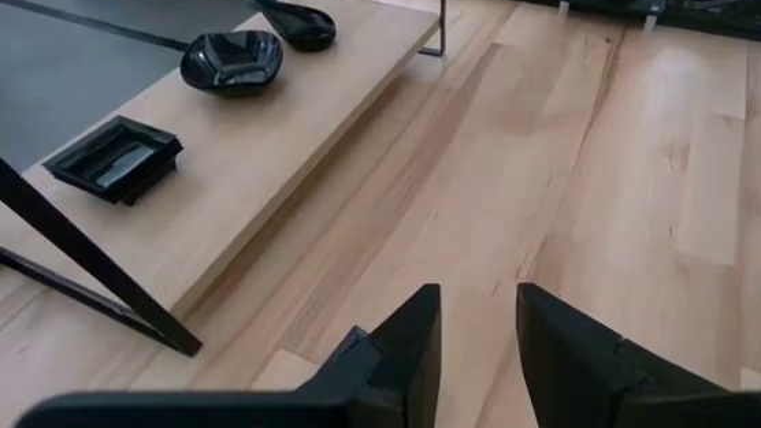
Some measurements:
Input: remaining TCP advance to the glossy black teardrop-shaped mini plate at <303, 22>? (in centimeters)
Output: 37.3 centimeters or so.
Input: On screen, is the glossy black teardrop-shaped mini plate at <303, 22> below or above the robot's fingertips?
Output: The glossy black teardrop-shaped mini plate at <303, 22> appears above the robot's fingertips in the image.
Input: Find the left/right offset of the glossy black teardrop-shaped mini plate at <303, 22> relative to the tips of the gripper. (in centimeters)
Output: 14.6 centimeters left, more or less.
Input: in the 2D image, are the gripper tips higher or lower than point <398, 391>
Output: In the 2D image, the gripper tips appear higher than point <398, 391>.
